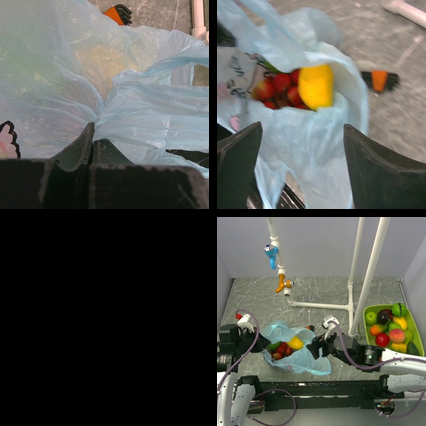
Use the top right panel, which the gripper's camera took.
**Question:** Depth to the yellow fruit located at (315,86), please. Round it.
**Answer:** 12 inches

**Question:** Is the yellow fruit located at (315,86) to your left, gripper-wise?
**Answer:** no

